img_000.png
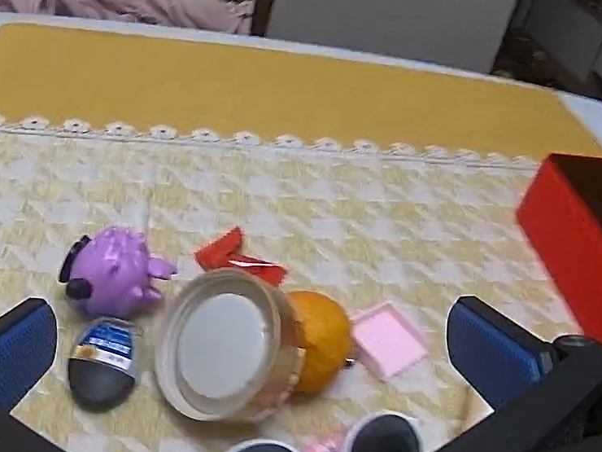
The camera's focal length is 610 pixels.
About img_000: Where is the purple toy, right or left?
left
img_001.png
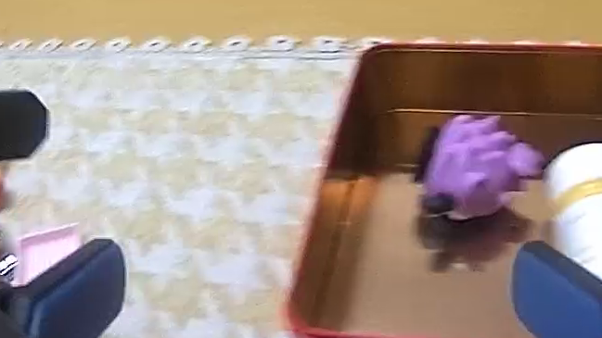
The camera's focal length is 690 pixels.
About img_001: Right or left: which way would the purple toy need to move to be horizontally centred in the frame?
left
